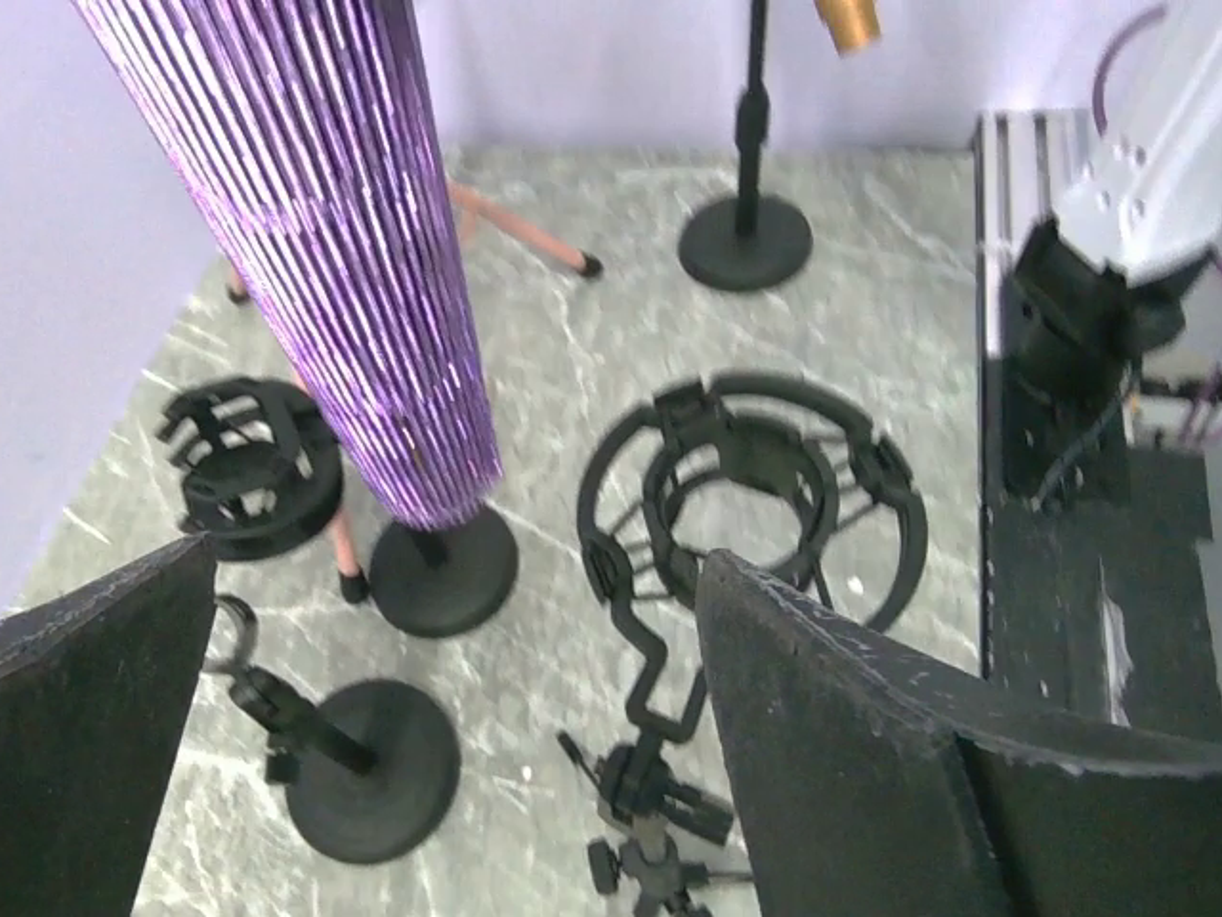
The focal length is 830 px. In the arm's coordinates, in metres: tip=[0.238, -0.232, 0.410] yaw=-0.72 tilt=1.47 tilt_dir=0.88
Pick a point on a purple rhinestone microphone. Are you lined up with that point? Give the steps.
Purple rhinestone microphone: pixel (279, 86)
Spot straight below the gripper: (629, 866)
Gap right in the picture ≈ -0.003 m
Gap up in the picture ≈ 0.026 m
Picture right, in the arm's axes = (cos(yaw), sin(yaw)) = (cos(-0.72), sin(-0.72)) = (0.752, -0.659)
Picture up, in the arm's axes = (-sin(yaw), cos(yaw)) = (0.659, 0.752)
Move = gap right · picture right + gap up · picture up = -0.003 · (0.752, -0.659) + 0.026 · (0.659, 0.752) = (0.015, 0.022) m
Target = tip + move = (0.238, -0.232) + (0.015, 0.022) = (0.253, -0.210) m
Distance to move = √(0.015² + 0.022²) = 0.027 m
Lined up (within 0.02 m)? 0.027 ≥ 0.02, so no
